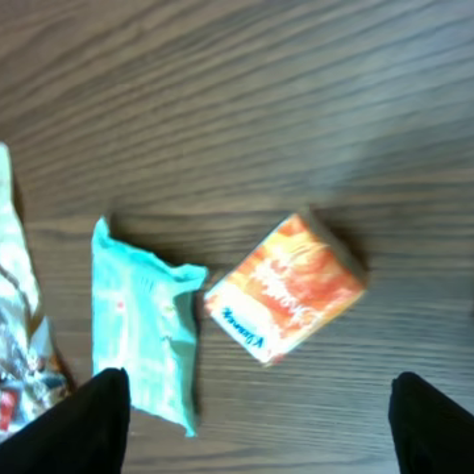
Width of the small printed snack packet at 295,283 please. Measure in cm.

5.1

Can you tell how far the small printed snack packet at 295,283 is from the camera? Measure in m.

0.215

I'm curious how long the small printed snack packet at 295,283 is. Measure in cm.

7.7

